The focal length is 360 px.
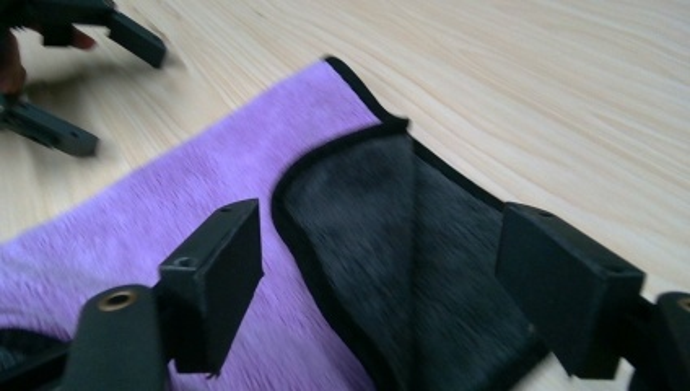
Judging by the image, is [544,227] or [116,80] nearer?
[544,227]

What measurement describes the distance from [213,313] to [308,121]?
0.540 feet

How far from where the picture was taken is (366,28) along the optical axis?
0.289 metres

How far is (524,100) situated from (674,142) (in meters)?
0.080

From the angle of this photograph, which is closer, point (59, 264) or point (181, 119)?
point (59, 264)

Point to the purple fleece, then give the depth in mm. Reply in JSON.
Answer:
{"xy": [165, 214], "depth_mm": 188}

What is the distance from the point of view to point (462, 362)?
0.134m

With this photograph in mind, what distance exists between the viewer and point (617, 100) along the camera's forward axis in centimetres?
21.7

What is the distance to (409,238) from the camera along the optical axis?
0.164m

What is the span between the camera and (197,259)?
0.209ft

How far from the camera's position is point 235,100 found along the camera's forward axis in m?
0.249

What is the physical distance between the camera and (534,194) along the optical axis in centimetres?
18.3

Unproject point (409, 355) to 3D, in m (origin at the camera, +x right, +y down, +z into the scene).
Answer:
(0.025, 0.062, 0.136)

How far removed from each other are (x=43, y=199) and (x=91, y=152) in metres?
0.038

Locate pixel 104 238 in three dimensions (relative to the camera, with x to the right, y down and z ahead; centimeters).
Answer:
(-12.3, 2.2, 18.1)

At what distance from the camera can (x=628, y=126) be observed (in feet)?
0.671

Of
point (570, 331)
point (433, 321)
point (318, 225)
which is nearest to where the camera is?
point (570, 331)

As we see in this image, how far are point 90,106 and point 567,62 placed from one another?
344 mm
